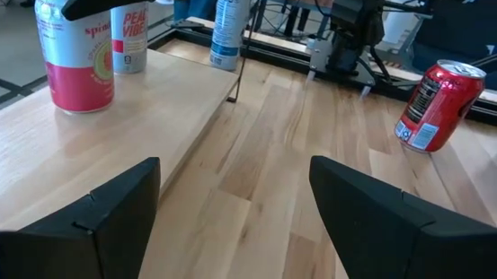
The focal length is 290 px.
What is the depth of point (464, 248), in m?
0.049
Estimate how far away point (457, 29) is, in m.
1.891
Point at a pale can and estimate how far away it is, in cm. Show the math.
Pixel: (76, 40)
Edges: (41, 48), (110, 43)
Size in the image = √((110 − 41)² + (48 − 43)²) = 69 px
True size ≈ 6.3 cm
Depth = focal length × true size ÷ size in the image = 290 × 6.3 ÷ 69 = 26.5 cm
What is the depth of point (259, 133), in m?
0.410
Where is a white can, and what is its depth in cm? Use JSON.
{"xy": [128, 14], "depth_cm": 35.1}
